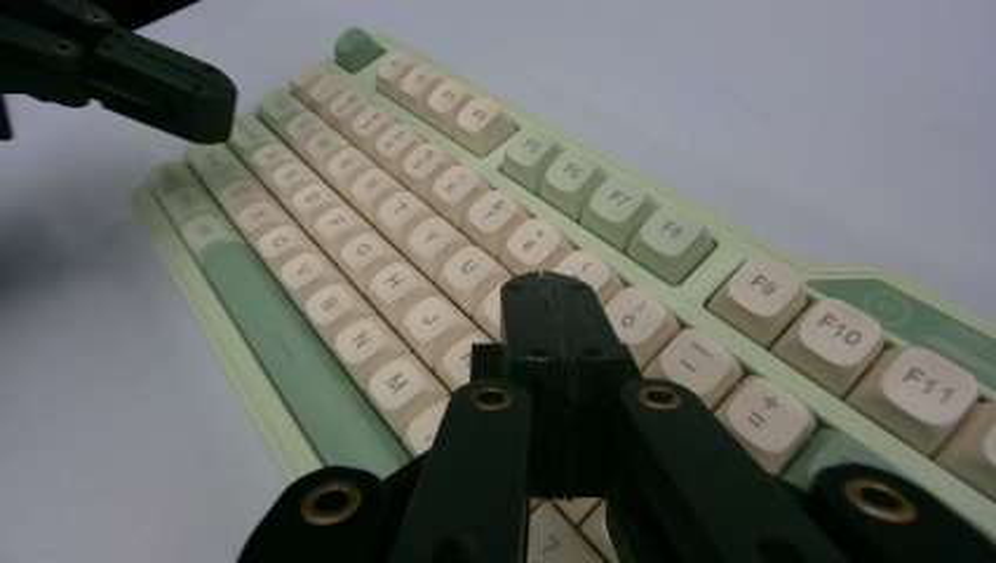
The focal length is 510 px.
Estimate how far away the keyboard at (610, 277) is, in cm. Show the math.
Actual span ≈ 26.2 cm
Edges: (154, 238), (957, 308)
Span in the image = √((957 − 154)² + (308 − 238)²) = 806 px
Depth = focal length × actual span / span in the image = 510 × 26.2 / 806 = 16.6 cm
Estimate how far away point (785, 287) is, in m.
0.13
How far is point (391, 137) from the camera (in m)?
0.20
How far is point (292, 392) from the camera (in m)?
0.15
